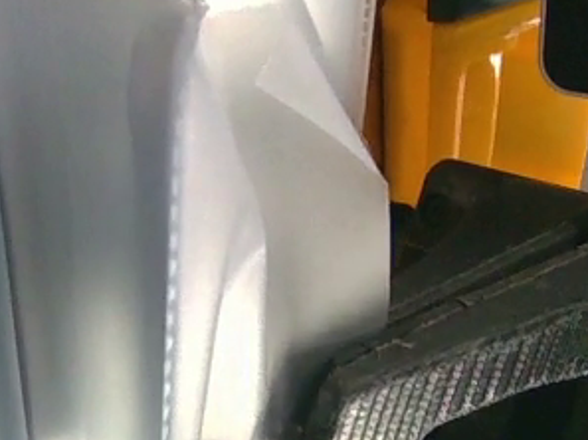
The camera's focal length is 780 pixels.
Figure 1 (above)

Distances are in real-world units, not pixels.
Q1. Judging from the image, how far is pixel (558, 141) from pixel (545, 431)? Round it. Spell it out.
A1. twenty-seven centimetres

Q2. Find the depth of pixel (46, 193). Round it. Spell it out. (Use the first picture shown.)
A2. ten centimetres

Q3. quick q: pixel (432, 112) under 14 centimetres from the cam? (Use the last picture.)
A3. no

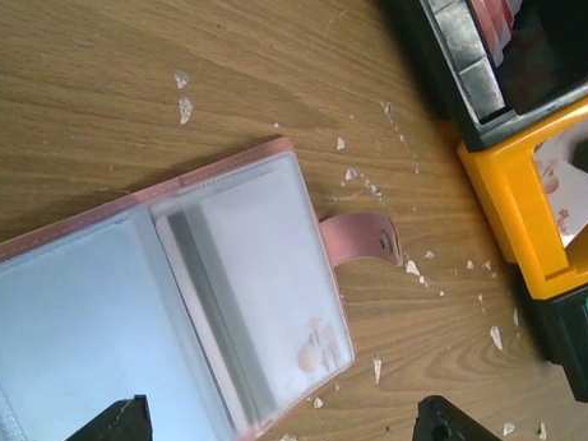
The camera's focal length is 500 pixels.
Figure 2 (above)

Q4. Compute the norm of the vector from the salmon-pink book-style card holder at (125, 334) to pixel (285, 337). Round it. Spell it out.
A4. seven centimetres

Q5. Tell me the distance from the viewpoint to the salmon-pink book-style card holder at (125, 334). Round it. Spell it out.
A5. fifteen centimetres

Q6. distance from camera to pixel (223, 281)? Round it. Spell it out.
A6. seventeen centimetres

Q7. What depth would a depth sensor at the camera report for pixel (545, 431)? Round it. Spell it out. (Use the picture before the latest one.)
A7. thirteen centimetres

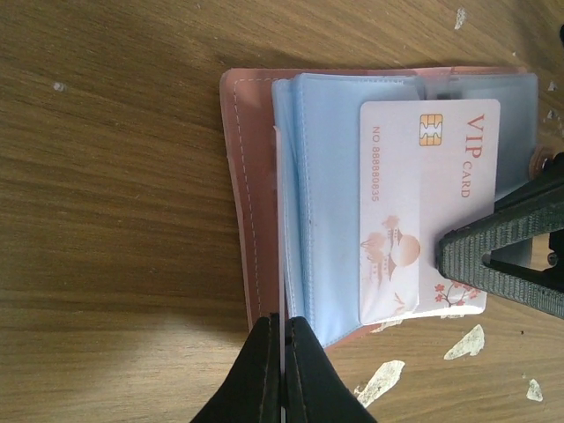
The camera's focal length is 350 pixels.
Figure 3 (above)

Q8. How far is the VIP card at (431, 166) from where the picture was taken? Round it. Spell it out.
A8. thirteen centimetres

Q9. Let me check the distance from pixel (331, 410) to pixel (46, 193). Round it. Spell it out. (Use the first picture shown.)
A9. five centimetres

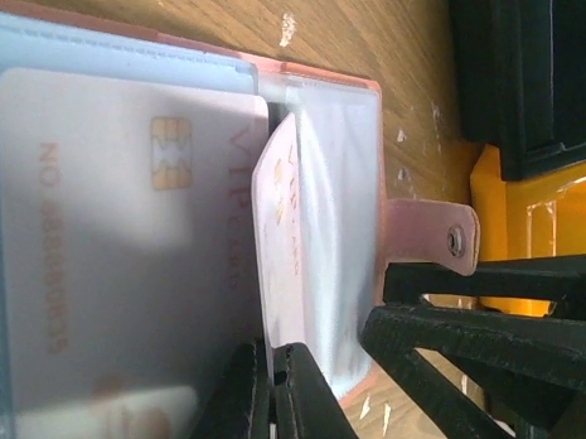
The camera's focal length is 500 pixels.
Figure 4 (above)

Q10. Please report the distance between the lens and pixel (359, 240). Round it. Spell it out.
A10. fifteen centimetres

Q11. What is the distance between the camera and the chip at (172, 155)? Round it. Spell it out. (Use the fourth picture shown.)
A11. eight centimetres

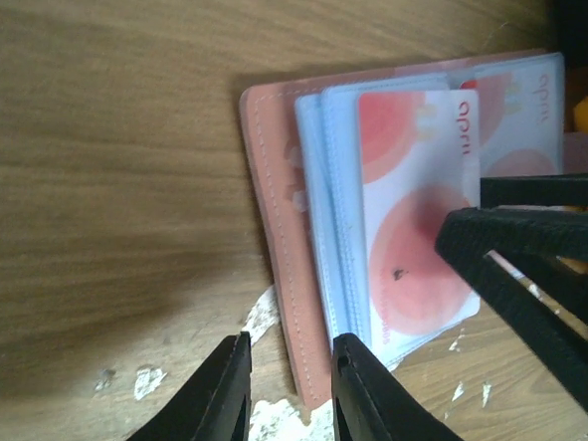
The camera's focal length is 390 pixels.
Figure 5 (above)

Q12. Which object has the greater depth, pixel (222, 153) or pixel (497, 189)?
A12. pixel (497, 189)

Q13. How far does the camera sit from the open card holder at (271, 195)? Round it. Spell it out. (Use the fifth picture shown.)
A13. twelve centimetres

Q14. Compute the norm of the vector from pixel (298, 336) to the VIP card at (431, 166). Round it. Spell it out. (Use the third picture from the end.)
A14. eight centimetres

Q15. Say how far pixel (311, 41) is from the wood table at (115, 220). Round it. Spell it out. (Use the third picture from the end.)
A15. nine centimetres

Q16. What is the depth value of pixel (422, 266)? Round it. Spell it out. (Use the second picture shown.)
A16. twenty-eight centimetres

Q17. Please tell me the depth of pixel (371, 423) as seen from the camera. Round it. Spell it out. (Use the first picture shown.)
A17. nine centimetres

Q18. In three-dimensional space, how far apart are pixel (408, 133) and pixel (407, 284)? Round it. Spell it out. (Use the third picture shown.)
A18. six centimetres

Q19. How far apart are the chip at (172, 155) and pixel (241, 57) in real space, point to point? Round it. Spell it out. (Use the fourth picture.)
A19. four centimetres

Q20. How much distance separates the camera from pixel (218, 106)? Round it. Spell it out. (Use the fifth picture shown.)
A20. eleven centimetres

